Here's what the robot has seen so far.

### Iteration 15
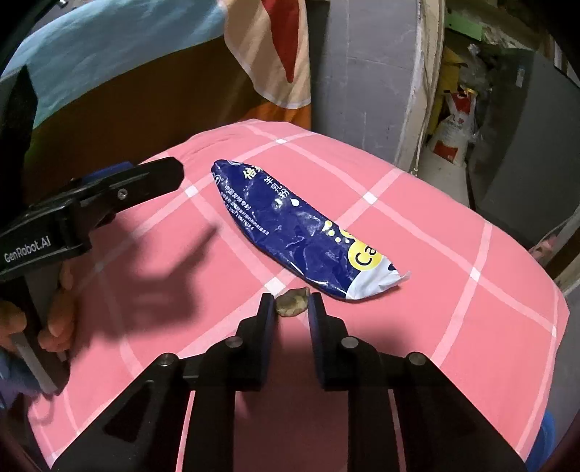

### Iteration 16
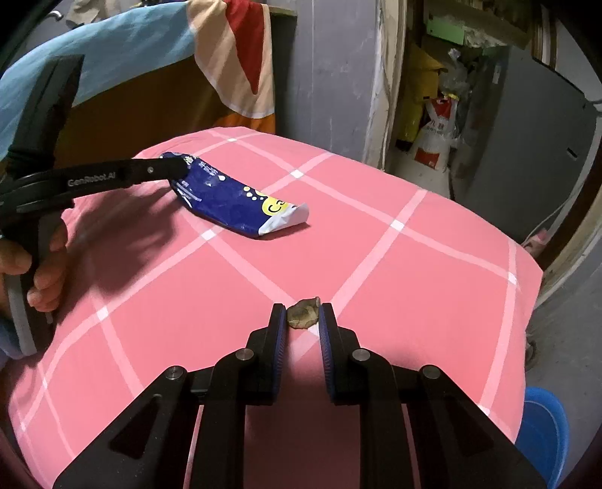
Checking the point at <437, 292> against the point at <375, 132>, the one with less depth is the point at <437, 292>.
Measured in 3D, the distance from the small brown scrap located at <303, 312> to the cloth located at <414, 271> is 3 inches.
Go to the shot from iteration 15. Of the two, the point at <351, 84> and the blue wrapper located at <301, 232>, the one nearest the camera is the blue wrapper located at <301, 232>.
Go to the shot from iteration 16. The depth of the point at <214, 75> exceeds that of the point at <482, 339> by 8 inches.
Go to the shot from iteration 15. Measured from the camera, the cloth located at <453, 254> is 5 inches away.
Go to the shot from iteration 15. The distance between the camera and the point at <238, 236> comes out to 6 inches.
